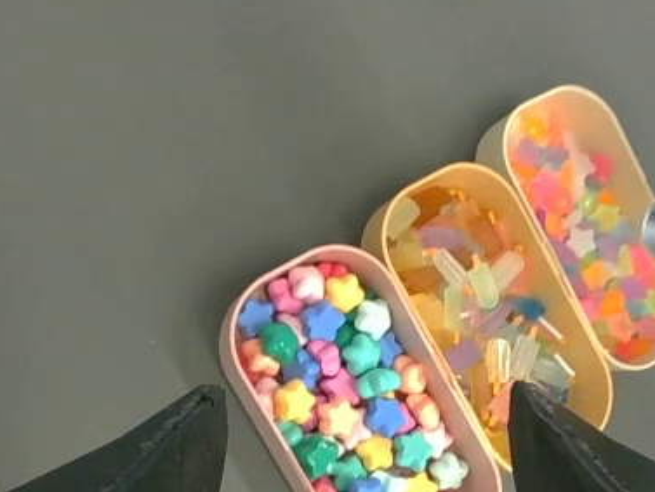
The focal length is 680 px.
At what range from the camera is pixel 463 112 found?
1.546 feet

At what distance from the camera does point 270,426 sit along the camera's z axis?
1.125 ft

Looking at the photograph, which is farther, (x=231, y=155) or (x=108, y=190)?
(x=231, y=155)

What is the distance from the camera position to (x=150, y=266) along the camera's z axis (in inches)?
14.88

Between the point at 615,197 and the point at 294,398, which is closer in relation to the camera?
the point at 294,398

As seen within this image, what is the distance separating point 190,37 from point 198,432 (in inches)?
13.20

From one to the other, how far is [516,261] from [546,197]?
0.199 ft

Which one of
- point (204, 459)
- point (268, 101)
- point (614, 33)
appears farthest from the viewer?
point (614, 33)

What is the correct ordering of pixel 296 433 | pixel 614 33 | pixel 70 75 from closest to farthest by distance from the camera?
pixel 296 433 < pixel 70 75 < pixel 614 33

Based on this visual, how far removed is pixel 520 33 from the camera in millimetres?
504

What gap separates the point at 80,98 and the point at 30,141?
3.7cm

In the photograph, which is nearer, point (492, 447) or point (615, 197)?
point (492, 447)

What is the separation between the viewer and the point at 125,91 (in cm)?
39.6

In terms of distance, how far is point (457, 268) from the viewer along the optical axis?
0.419 metres

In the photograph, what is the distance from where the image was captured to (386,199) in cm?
43.7

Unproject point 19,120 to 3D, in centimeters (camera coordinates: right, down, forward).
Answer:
(-16.2, -6.5, 37.4)

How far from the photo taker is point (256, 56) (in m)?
0.427

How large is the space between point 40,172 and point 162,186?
63 mm

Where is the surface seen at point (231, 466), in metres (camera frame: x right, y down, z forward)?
(-0.053, 0.122, 0.367)

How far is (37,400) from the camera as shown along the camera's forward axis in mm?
344

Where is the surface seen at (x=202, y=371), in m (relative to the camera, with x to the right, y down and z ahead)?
(-0.069, 0.069, 0.375)

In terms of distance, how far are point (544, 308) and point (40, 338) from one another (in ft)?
0.991

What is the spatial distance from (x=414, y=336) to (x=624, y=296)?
17.8cm
